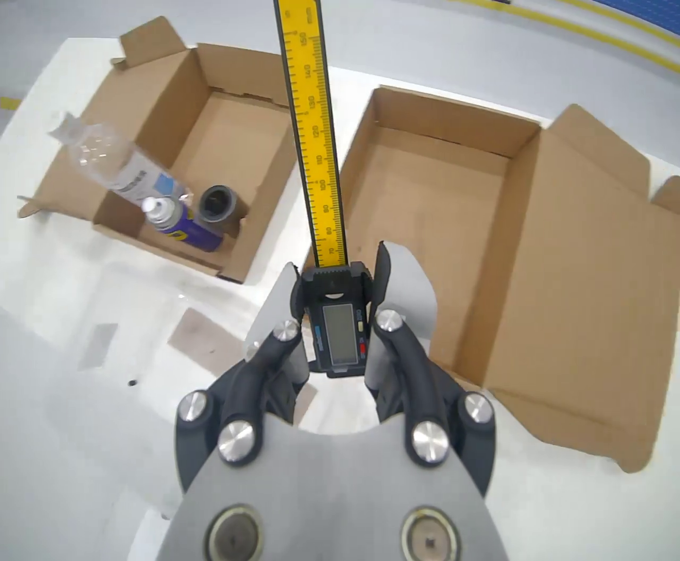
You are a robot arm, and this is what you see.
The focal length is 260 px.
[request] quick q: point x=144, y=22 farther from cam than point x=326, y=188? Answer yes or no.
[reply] Yes
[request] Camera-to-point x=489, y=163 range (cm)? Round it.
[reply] 35
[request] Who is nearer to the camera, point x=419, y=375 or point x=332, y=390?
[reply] point x=419, y=375
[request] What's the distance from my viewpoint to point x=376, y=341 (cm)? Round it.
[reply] 9
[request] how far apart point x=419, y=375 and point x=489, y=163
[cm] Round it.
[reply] 38
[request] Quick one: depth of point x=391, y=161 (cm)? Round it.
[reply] 37
